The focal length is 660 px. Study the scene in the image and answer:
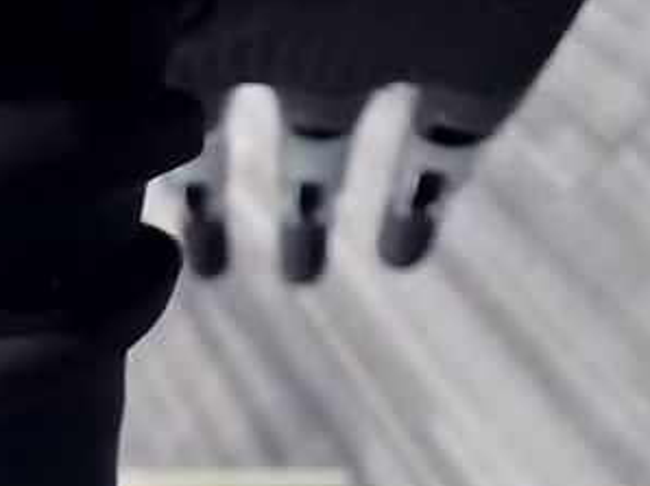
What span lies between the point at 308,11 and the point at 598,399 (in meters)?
0.572

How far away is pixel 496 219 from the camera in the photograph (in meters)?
0.666

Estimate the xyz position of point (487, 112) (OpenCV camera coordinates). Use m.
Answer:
(0.025, -0.020, 0.106)

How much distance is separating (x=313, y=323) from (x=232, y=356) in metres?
0.221

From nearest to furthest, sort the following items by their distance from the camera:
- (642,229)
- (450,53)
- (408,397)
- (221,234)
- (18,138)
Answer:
1. (18,138)
2. (450,53)
3. (221,234)
4. (642,229)
5. (408,397)

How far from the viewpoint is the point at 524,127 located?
65.0 cm

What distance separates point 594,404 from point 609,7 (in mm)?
342

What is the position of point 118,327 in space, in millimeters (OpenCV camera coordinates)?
(-20, 8, 62)

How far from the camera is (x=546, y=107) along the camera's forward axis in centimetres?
63.5

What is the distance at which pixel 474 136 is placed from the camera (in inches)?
4.68

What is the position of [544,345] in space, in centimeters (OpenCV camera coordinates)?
(20.6, 9.7, 61.3)

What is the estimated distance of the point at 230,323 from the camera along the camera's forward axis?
1.041 meters

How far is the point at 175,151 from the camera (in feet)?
0.213

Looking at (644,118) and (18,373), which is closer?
(18,373)

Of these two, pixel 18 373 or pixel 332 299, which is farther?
pixel 332 299

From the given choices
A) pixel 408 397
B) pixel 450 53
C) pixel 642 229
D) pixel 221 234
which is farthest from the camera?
pixel 408 397

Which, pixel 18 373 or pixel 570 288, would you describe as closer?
pixel 18 373

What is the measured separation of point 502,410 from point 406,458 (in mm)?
146

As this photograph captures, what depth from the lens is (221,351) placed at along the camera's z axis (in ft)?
3.491

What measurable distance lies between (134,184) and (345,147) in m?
0.066

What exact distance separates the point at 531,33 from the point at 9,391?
0.243 feet

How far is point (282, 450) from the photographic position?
0.915 meters

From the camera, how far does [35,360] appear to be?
56 millimetres
